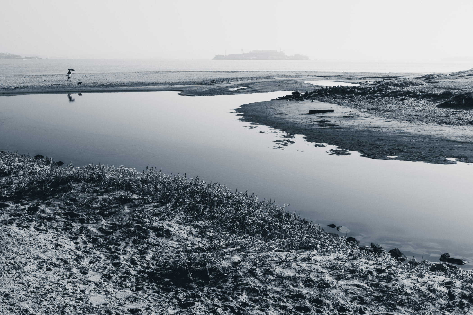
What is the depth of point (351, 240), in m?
7.141
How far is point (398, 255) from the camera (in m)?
6.582
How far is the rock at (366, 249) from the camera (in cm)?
673.0
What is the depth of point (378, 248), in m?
6.801
